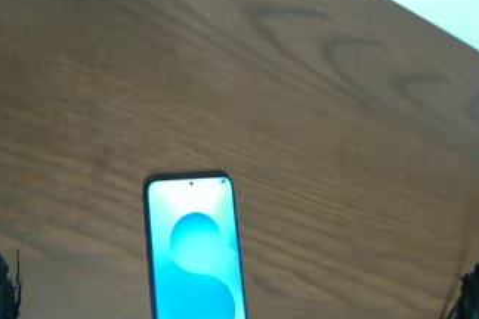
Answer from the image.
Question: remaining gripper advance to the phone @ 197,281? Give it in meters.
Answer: About 0.204 m.

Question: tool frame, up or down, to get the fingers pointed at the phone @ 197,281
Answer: Down.

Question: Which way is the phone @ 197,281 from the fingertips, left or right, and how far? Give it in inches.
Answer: Left: 1.2 in.

